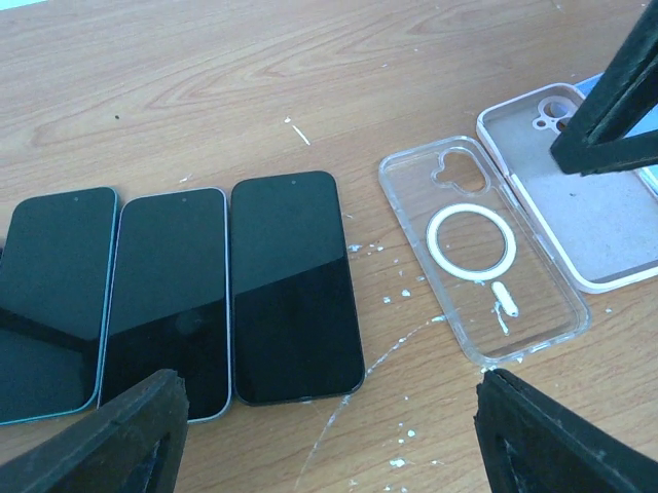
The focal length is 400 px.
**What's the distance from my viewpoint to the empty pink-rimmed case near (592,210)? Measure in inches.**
10.1 inches.

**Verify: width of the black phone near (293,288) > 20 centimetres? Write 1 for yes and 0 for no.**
0

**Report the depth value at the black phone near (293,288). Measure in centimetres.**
Roughly 23.7 centimetres.

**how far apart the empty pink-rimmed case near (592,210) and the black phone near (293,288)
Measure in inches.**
7.8 inches or so.

